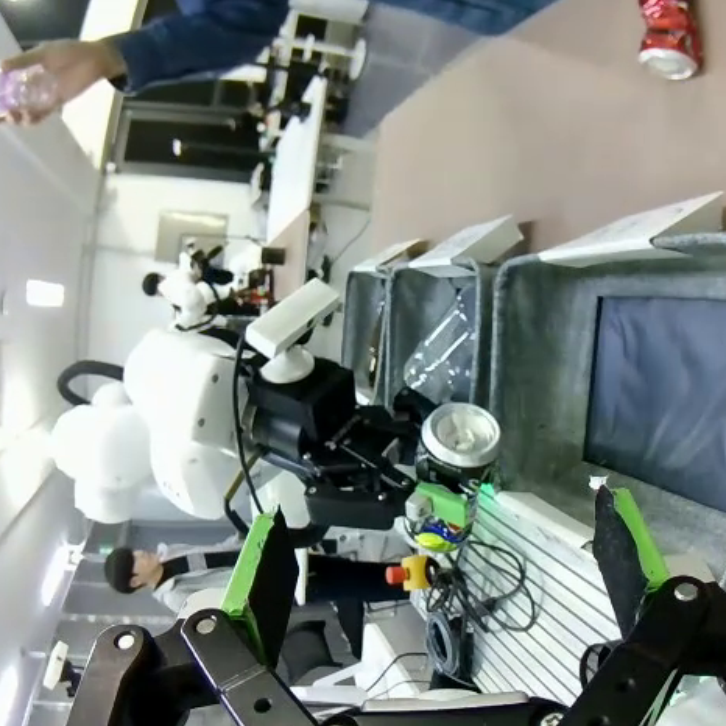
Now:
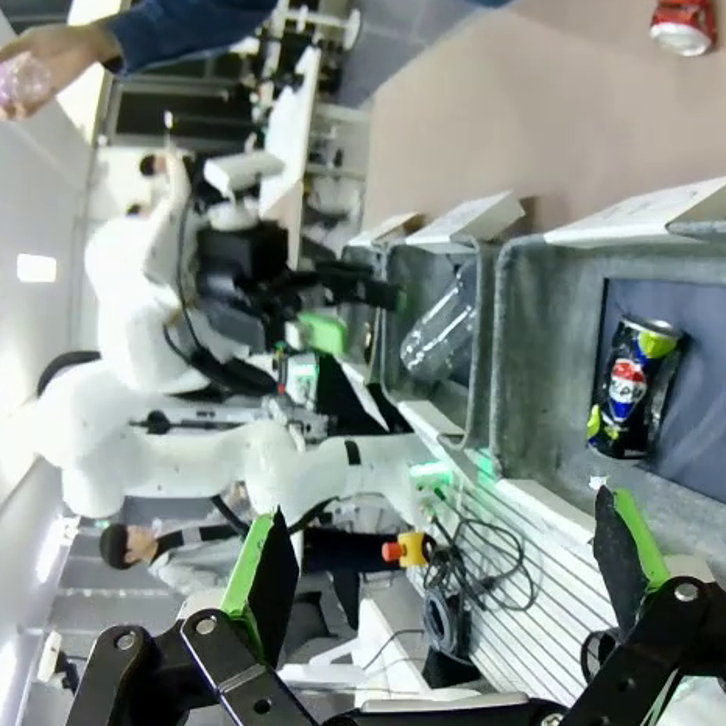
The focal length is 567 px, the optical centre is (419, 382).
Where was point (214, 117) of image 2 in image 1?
[221, 145]
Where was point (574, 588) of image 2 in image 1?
[573, 605]
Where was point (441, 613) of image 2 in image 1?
[444, 635]
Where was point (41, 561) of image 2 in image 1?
[45, 584]
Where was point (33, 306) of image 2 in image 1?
[41, 330]
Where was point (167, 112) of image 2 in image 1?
[176, 140]
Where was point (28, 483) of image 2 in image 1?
[34, 507]
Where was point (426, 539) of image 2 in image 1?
[429, 562]
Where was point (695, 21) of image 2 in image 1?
[682, 45]
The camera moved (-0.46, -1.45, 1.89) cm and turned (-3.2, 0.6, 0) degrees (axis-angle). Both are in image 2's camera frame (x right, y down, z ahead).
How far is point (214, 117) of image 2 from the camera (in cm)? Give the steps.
In image 1: (221, 145)
Lens distortion: too large to triangulate
Depth by eye: about 455.5 cm
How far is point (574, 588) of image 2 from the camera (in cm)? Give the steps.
In image 1: (573, 605)
Lens distortion: too large to triangulate
Depth by eye: about 72.7 cm
